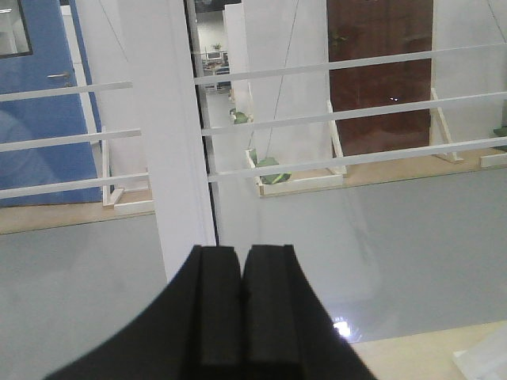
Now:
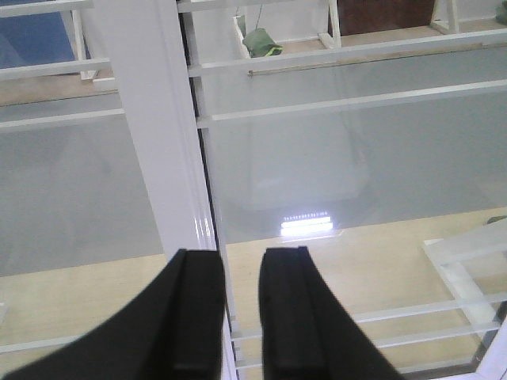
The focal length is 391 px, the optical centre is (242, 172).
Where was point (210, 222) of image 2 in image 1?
hidden
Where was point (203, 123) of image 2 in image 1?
[213, 181]
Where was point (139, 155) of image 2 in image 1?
[156, 210]
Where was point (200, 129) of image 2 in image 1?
[210, 187]
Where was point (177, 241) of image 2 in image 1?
hidden
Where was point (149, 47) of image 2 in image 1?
[170, 112]
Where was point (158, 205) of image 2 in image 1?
[169, 263]
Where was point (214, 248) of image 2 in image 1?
hidden
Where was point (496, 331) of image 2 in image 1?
out of view
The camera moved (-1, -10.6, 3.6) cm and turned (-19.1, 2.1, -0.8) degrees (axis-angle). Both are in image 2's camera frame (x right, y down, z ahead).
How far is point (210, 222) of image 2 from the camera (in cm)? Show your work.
In image 1: hidden, so can't triangulate
Depth ≈ 56.0 cm
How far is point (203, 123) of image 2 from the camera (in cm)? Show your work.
In image 1: (213, 181)
Lens distortion: small
Corrected for the turn = (213, 181) rotated by (19.1, -2.1, 0.8) degrees = (197, 46)
Shift in y = 46 - 123 = -77 px
Pixels from centre = 46 - 172 = -126 px
Depth = (focal length · move down - pixels from centre · move ahead) / shift = (391 · (-10.6) - (-126) · 3.6) / (-77) = (-4144.6 - (-453.6)) / (-77) = -3691 / (-77) = 47.9 cm
